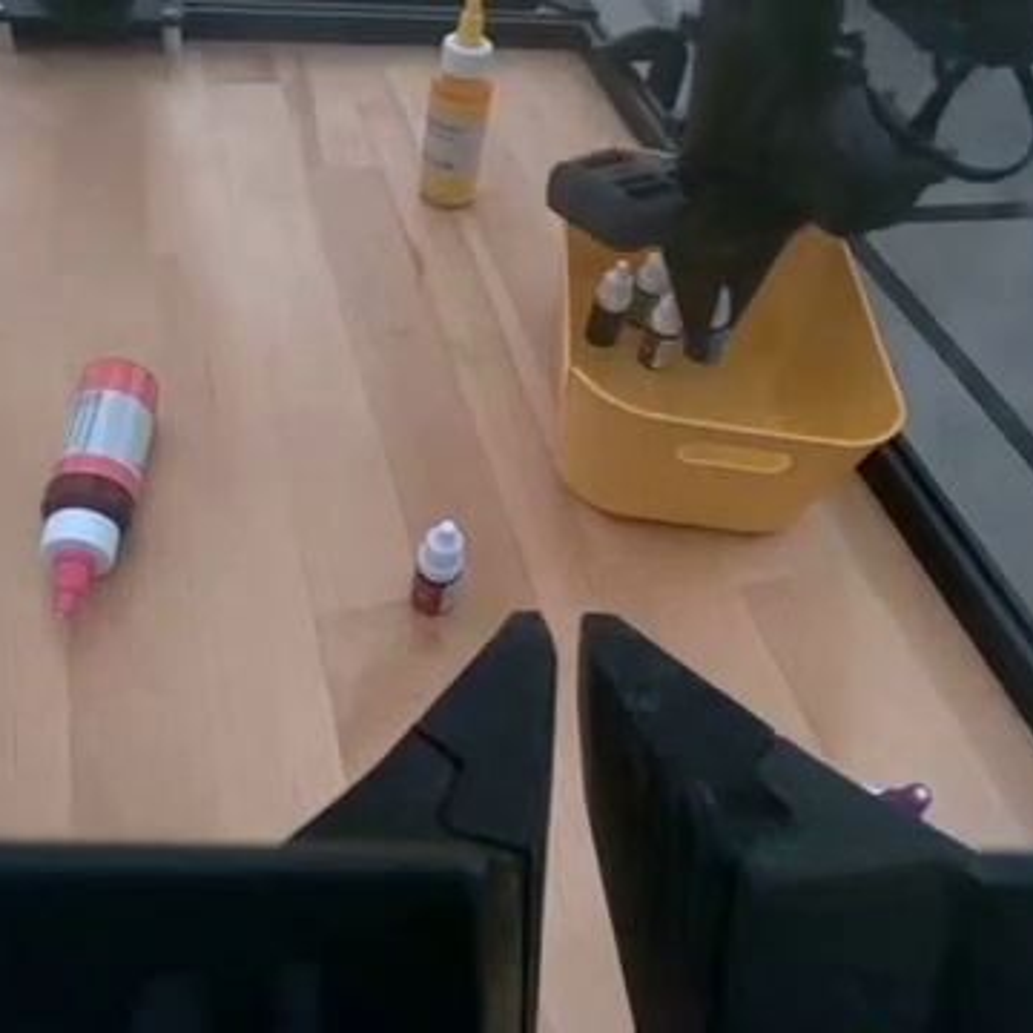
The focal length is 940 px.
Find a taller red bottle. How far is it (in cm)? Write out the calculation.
Location: (96, 483)
Opposite edges: (53, 475), (135, 501)
Span in the image = sqrt((135 - 53)**2 + (501 - 475)**2) = 86 px
Real span ~ 3.2 cm
Distance from the camera = focal length * real span / span in the image = 940 * 3.2 / 86 = 35.0 cm
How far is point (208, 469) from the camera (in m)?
0.42
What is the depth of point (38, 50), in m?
0.62
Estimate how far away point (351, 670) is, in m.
0.36
